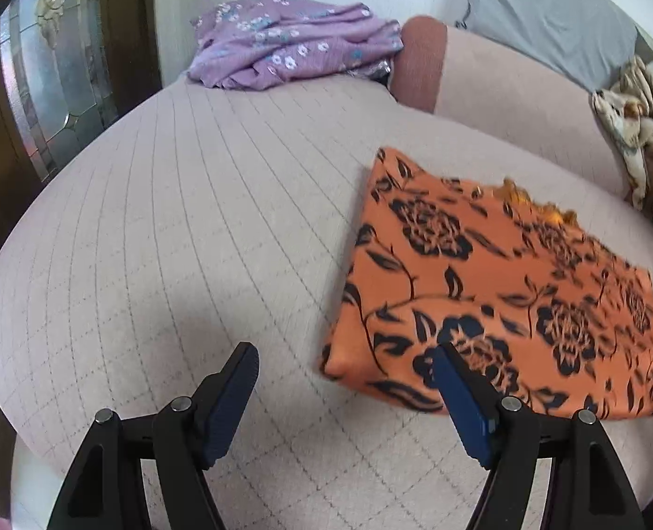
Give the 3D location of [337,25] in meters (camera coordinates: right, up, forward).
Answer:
(0.015, 0.528, 0.470)

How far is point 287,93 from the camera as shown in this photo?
45.2 centimetres

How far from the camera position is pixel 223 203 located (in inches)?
10.55

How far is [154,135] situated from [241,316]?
36.4cm

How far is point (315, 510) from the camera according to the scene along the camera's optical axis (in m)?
0.12

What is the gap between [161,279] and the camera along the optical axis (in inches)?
8.14

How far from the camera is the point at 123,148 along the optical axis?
0.34 m

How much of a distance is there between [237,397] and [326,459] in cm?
9.3

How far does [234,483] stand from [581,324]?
0.29 metres

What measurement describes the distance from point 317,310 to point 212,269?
91 mm

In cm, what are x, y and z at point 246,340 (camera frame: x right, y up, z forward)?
(-5.4, -5.0, 18.3)

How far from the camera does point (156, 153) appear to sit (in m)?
0.33

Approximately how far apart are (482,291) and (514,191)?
19.4cm

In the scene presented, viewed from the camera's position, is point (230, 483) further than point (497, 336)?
No

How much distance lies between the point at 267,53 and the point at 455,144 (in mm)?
396

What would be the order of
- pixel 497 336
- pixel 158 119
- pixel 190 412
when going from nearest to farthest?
1. pixel 190 412
2. pixel 497 336
3. pixel 158 119

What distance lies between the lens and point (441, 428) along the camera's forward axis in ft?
0.51

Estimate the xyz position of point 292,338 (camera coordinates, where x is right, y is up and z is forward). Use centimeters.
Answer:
(-2.3, -4.9, 18.8)

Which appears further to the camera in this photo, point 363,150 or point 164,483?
point 363,150

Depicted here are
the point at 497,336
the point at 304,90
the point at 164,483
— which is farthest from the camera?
the point at 304,90

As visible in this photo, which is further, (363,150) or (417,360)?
(363,150)

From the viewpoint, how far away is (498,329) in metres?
0.17

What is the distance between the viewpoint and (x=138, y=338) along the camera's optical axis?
173 mm
